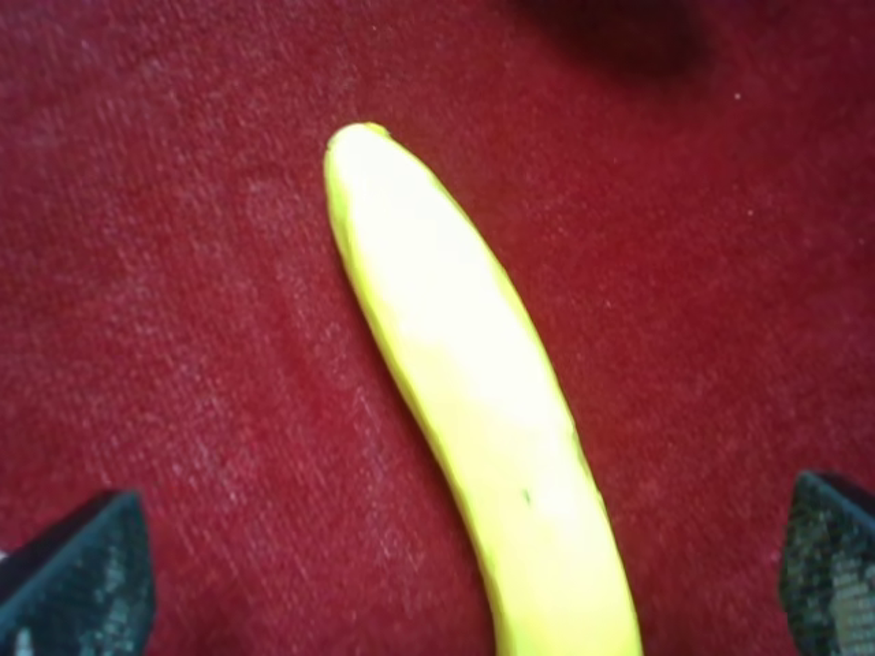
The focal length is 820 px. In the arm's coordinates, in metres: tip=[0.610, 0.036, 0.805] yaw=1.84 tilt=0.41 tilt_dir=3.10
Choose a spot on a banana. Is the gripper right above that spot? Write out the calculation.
Banana: at (465, 397)
Where the gripper would land: (408, 456)
Error right in the image: about 0.009 m
Error up in the image: about 0.017 m
Image right, in the arm's axes = (cos(yaw), sin(yaw)) = (cos(1.84), sin(1.84)) = (-0.266, 0.964)
Image up, in the arm's axes = (-sin(yaw), cos(yaw)) = (-0.964, -0.266)
Move = error right * image right + error up * image up = 0.009 * (-0.266, 0.964) + 0.017 * (-0.964, -0.266) = (-0.019, 0.004) m
Goal = tip + move = (0.610, 0.036) + (-0.019, 0.004) = (0.591, 0.040) m
Length of the move = sqrt((-0.019)^2 + 0.004^2) = 0.019 m
Lined up (within 0.02 m)? 0.019 < 0.02, so yes
